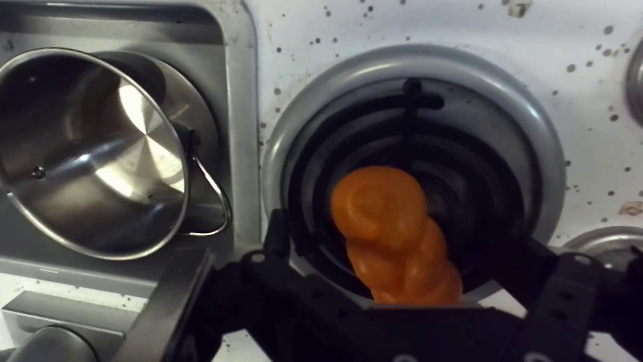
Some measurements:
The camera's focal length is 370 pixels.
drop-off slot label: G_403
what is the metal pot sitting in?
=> the grey sink
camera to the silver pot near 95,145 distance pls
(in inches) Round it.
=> Around 10 inches.
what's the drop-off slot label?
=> G_403
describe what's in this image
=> A wrist view of a toy-like stove with a lumpy orange object over a black coil burner, a shiny metal pot in a grey sink to the left, and dark gripper fingers at the bottom.
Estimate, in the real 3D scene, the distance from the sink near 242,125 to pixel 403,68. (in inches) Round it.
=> Around 3 inches.
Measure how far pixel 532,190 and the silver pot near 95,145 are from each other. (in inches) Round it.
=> Around 11 inches.
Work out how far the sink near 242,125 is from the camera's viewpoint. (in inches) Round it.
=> Around 7 inches.
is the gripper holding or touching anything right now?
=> It looks to have the lumpy orange object between its fingers, though contact isn't clear.
